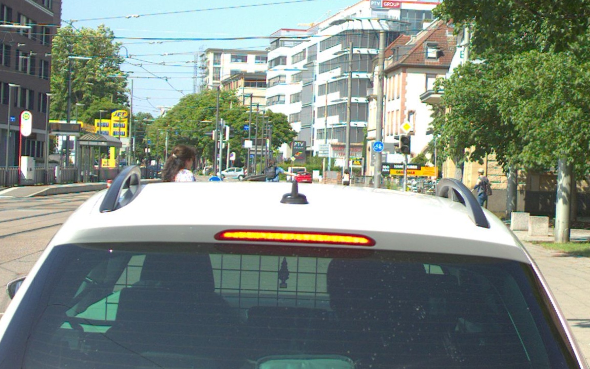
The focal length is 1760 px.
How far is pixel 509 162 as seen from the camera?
58.7 metres

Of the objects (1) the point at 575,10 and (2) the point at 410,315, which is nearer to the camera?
(2) the point at 410,315

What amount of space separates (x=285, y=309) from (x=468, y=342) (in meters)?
0.41

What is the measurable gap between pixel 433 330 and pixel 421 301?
0.26 ft

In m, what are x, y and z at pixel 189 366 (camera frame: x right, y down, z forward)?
(-0.22, 0.38, 3.68)

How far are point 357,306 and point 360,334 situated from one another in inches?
3.9

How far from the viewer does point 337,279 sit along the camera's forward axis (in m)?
3.85

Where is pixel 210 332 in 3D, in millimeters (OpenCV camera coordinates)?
(-183, 320, 3826)

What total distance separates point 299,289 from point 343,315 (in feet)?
0.46

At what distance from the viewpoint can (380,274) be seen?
388cm

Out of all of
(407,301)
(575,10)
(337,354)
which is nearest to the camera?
(337,354)

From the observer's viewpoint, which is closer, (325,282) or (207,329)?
(207,329)

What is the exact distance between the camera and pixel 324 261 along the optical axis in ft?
13.1

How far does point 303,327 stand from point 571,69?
116 ft

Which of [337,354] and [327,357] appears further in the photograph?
[327,357]

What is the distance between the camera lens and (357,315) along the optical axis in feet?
12.3

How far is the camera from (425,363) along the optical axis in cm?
375

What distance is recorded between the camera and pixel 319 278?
3.77 meters

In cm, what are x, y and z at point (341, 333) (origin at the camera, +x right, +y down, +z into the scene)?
(10, 31, 365)

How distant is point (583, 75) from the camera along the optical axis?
38.7 m

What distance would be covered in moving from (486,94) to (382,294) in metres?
47.9

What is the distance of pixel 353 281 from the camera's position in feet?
12.7

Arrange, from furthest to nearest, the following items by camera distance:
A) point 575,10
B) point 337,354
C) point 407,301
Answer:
1. point 575,10
2. point 407,301
3. point 337,354
